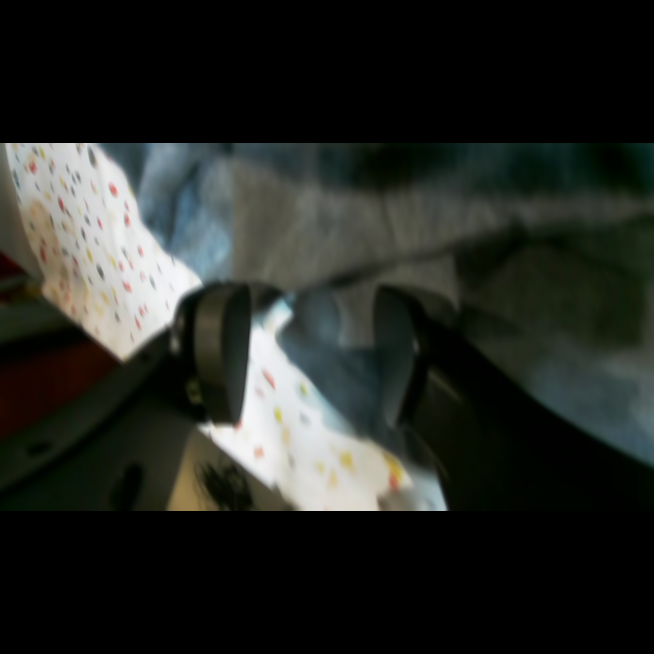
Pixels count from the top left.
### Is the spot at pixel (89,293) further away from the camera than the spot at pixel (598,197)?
Yes.

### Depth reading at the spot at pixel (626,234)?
94 millimetres.

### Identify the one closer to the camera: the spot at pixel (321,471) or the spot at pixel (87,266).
The spot at pixel (321,471).

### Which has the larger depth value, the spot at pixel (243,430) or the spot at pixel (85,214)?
The spot at pixel (85,214).

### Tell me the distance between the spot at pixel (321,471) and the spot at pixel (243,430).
68 millimetres.

